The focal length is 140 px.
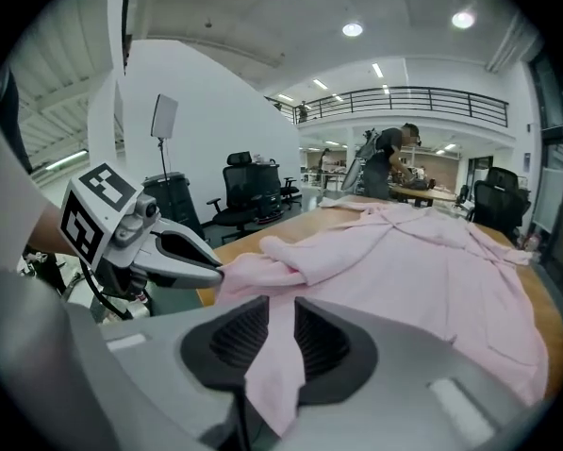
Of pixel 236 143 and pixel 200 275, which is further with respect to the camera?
pixel 236 143

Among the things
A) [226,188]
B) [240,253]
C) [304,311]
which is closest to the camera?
[304,311]

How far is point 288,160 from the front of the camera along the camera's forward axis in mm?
3722

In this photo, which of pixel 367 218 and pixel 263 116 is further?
pixel 263 116

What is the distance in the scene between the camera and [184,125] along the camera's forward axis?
5.744 feet

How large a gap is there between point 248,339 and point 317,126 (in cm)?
654.5

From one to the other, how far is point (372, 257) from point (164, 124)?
182.2 cm

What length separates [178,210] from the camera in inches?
58.64

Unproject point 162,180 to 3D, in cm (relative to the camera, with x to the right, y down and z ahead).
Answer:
(-130.7, -49.8, 126.2)

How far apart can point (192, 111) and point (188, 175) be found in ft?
3.604

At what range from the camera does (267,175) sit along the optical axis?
7.743 feet

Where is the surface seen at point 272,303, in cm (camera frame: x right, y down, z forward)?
(-1.5, 12.4, 20.8)

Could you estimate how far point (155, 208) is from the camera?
0.466 ft

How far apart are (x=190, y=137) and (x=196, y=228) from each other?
5.062 feet

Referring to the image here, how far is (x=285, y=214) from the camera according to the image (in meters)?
3.010

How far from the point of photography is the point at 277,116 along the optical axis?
3141 mm

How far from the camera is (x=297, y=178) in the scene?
4160 millimetres

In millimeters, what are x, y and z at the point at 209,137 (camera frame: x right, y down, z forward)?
(-1260, -1558, 2122)

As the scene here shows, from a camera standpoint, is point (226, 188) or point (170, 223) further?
point (226, 188)

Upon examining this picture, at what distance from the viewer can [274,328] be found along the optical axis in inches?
6.69

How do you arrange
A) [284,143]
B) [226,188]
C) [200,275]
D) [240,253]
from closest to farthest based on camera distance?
[200,275] < [240,253] < [226,188] < [284,143]

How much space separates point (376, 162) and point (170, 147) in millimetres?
2823

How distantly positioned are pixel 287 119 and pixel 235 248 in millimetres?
4277
